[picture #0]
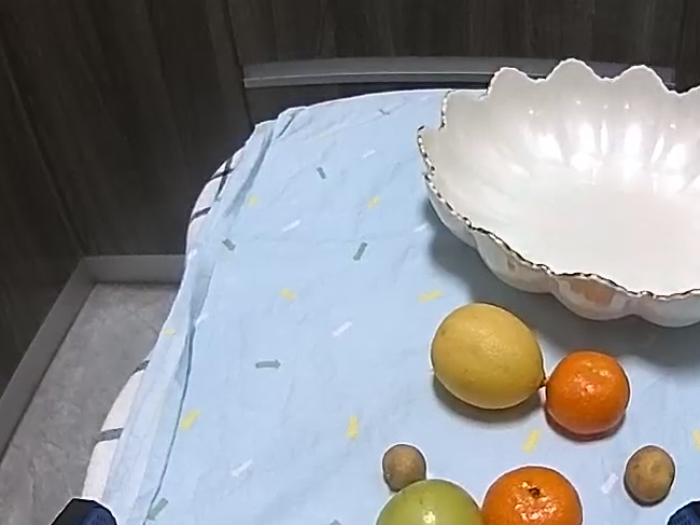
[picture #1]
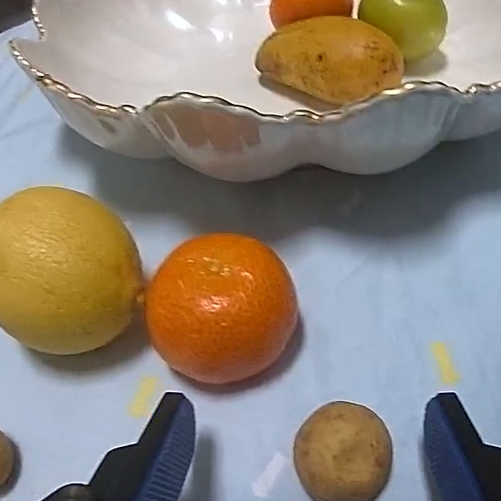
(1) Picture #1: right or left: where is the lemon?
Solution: left
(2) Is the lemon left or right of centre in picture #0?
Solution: right
